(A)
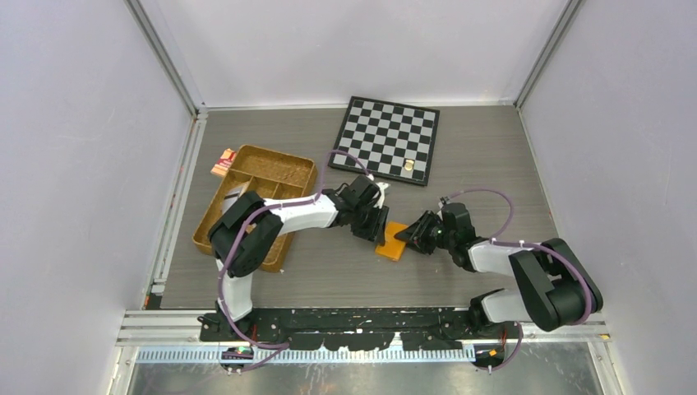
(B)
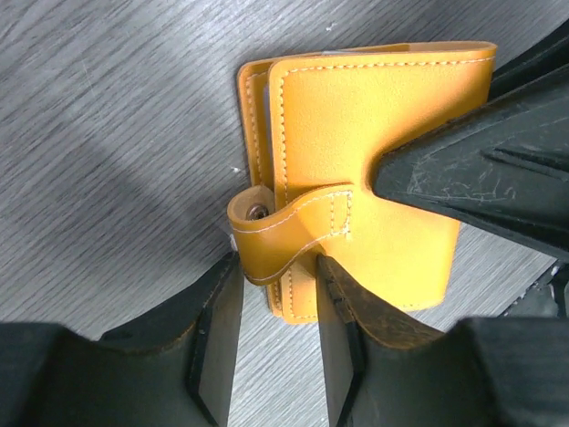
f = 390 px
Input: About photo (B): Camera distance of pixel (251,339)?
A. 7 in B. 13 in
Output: A
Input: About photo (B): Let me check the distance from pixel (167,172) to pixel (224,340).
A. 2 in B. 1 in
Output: A
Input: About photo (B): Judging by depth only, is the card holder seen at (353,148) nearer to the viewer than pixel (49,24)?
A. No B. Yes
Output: A
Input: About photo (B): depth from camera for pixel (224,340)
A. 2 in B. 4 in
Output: B
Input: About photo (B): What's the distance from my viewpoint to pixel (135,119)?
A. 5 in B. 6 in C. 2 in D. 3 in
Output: A
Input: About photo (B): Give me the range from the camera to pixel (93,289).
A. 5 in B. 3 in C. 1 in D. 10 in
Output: A
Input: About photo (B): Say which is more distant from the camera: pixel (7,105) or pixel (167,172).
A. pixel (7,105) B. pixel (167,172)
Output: B
